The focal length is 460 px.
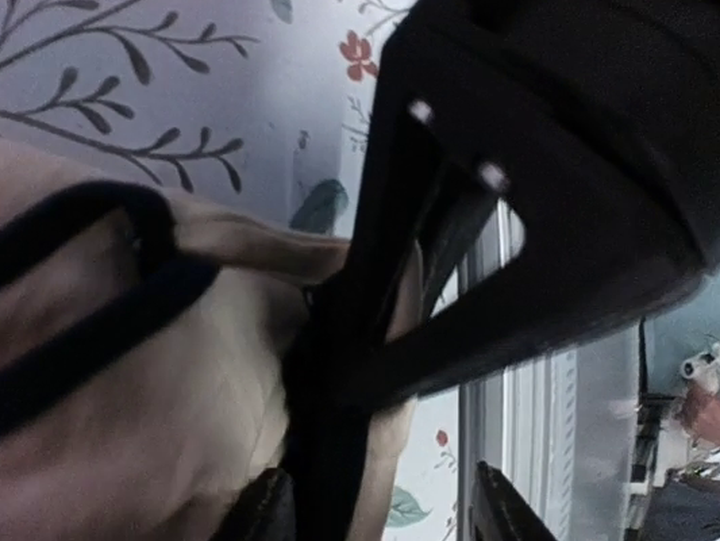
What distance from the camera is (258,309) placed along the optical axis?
0.324ft

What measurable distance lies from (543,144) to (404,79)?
2.9cm

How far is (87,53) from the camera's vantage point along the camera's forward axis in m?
0.07

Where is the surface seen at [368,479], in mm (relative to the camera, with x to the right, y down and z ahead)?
(2, 48, 98)

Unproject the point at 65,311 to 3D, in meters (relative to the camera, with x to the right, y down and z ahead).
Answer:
(-0.050, 0.007, 0.067)

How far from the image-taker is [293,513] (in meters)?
0.10

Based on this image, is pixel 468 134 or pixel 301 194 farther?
pixel 301 194

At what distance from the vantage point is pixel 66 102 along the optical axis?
0.237ft

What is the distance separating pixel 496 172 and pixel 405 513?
0.399ft

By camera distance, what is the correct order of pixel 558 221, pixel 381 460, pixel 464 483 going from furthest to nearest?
1. pixel 464 483
2. pixel 381 460
3. pixel 558 221

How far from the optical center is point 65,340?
6.6 cm

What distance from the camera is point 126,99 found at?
0.268 feet

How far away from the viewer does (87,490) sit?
2.56 inches

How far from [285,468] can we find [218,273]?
0.156ft

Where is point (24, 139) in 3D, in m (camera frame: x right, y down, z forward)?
(-0.061, -0.023, 0.066)

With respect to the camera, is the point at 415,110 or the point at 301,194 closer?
the point at 415,110

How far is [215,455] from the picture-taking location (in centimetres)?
8.6

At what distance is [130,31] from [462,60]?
0.07 meters

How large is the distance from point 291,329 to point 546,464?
20.4 centimetres

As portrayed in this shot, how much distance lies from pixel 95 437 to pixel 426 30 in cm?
9.0

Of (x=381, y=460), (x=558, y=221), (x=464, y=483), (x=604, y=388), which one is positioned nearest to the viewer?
(x=558, y=221)

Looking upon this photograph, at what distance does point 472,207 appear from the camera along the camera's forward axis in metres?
0.11

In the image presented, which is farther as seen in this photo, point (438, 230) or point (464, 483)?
point (464, 483)
